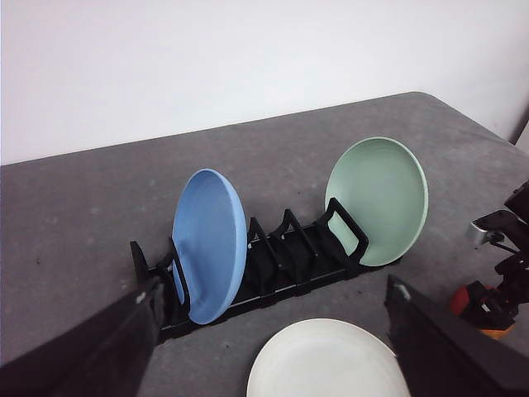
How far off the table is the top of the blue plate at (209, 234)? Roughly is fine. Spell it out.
Eighteen centimetres.
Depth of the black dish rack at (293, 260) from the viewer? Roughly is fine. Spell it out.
Fifty-eight centimetres.
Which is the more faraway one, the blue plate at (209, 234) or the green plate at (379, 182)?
The green plate.
